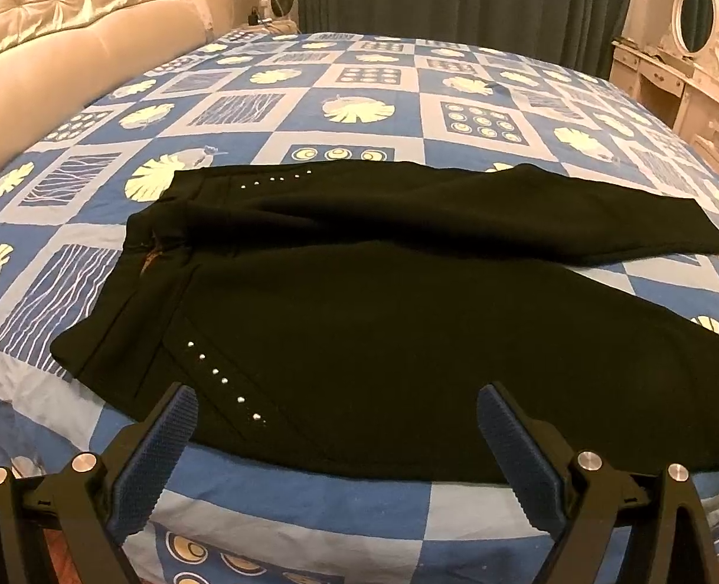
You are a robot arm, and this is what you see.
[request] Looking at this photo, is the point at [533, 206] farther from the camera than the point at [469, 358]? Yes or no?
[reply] Yes.
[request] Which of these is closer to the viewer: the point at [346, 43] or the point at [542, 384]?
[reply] The point at [542, 384].
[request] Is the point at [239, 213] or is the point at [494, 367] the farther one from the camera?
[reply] The point at [239, 213].
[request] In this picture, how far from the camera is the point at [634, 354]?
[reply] Approximately 0.238 m.
